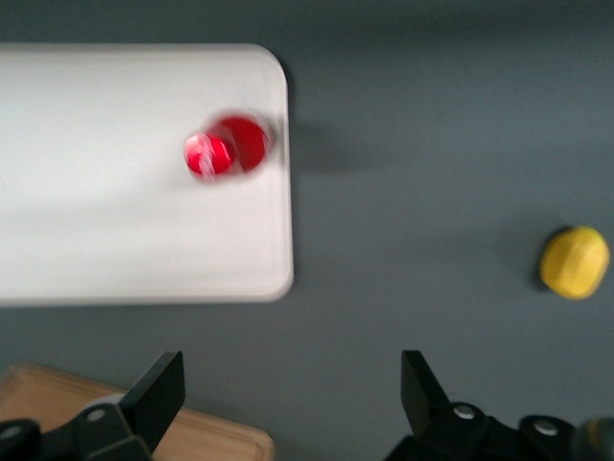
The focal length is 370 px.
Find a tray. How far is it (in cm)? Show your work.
Location: (115, 192)
Edges: (146, 45), (146, 303)
Apparent size = 303 - 45 = 258 px
True size ≈ 27.8 cm
Depth = focal length × true size / apparent size = 370 × 27.8 / 258 = 39.9 cm
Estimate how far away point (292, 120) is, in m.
0.378
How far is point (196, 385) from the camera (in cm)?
47.5
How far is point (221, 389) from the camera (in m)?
0.479
